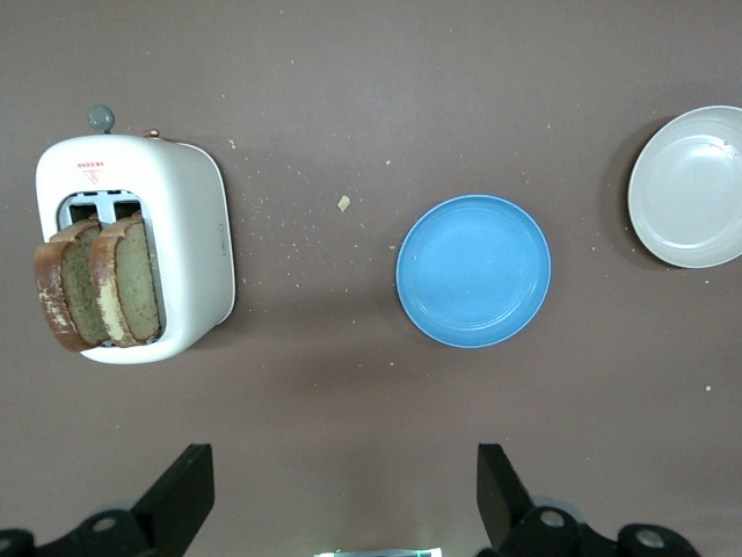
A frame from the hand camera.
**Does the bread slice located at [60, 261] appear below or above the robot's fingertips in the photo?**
above

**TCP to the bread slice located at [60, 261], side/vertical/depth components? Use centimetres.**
left: 24.2, up: 6.3, forward: 19.9

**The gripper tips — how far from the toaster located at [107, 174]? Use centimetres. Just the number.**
37.3

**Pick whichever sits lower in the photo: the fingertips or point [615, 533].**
point [615, 533]

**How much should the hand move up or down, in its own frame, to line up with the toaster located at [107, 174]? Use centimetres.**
up: 14.0

